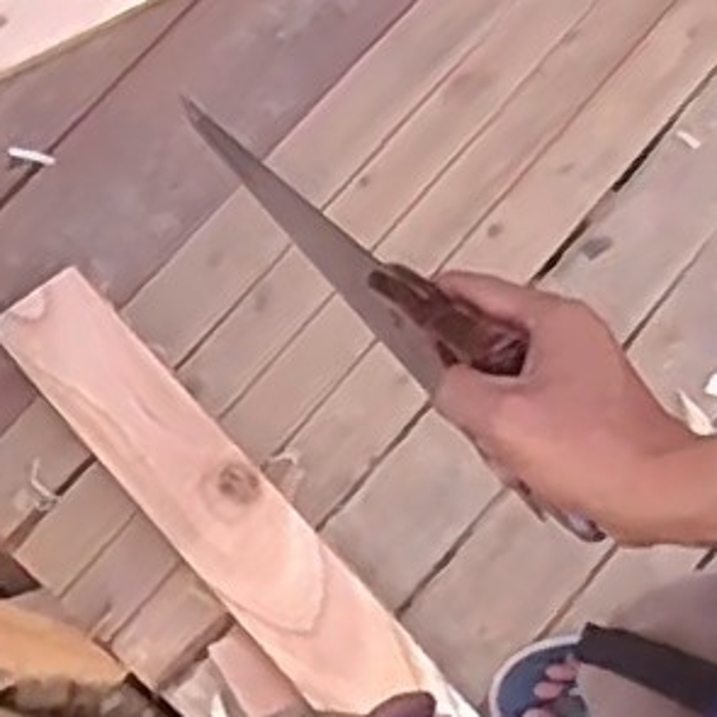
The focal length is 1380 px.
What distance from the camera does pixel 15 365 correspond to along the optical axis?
1493mm

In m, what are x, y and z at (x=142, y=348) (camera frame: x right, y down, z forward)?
(-0.231, -0.011, 1.479)

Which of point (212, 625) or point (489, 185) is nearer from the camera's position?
point (212, 625)

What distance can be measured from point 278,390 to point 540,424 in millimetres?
986

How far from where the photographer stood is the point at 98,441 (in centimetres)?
145.1

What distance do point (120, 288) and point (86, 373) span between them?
0.339 ft

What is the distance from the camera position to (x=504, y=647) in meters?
1.424

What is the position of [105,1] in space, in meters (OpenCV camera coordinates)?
(-0.299, -0.423, 1.626)

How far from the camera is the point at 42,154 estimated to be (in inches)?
62.51

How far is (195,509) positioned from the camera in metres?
1.428

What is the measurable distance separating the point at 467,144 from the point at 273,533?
0.507 meters

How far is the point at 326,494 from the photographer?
147.1 cm

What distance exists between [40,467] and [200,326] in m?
0.225

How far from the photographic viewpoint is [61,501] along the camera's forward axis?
1.459 m

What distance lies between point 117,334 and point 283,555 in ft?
0.987

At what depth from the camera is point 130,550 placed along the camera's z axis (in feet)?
4.741

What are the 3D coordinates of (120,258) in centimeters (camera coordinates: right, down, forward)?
(-26.3, -11.0, 152.3)

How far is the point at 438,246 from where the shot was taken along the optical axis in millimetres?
1547

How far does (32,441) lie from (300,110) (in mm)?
476
